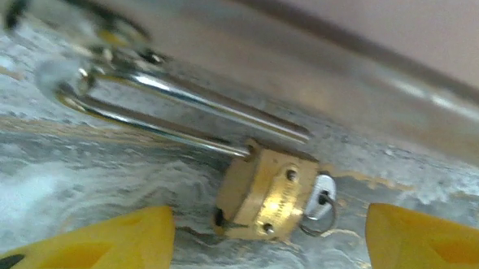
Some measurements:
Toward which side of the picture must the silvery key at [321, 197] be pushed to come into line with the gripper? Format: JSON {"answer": "left"}
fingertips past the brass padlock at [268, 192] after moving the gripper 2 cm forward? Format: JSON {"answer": true}
